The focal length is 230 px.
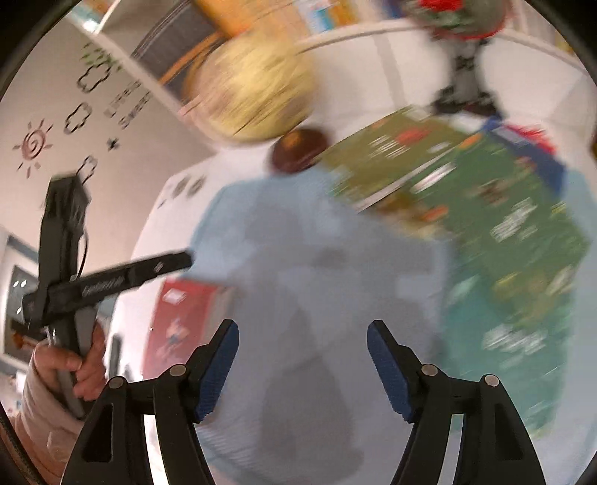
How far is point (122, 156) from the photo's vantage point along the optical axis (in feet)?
3.581

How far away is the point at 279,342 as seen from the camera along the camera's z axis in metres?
0.256

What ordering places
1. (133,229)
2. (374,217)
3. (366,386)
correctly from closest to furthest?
(366,386) → (374,217) → (133,229)

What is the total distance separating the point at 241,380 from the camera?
10.06 inches

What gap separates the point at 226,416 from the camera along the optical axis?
241mm

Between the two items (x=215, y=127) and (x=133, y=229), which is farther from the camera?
(x=133, y=229)

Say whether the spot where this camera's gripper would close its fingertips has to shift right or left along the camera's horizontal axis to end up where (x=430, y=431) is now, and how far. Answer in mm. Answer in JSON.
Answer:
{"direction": "right", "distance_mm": 37}

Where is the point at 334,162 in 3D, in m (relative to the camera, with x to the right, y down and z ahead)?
(0.054, -0.150, 0.330)

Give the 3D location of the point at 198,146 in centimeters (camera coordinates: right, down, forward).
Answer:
(-82.3, -92.6, 159.7)

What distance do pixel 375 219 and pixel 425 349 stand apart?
0.509 feet

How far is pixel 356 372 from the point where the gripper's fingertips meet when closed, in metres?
0.118

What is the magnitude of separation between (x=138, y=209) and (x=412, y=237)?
1594 millimetres

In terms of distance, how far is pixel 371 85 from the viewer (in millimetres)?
315

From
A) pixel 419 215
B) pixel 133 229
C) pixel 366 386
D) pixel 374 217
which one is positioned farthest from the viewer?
pixel 133 229

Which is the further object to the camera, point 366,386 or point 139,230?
point 139,230

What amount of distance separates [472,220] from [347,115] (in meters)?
0.336

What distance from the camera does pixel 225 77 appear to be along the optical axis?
0.627 feet

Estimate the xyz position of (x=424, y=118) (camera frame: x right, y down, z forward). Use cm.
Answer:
(20.0, -22.6, 28.0)

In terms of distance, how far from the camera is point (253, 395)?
24.0 centimetres

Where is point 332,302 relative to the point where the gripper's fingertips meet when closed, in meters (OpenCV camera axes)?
(0.035, 0.010, 0.117)

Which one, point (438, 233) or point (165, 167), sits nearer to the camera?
point (438, 233)

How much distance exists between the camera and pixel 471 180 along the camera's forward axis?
0.197m

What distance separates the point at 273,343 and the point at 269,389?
55mm

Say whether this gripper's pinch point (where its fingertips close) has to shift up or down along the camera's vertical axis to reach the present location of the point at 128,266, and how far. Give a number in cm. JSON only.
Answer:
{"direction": "up", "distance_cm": 3.2}

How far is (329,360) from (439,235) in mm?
173

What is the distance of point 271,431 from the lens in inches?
8.27

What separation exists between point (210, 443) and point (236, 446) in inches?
2.01
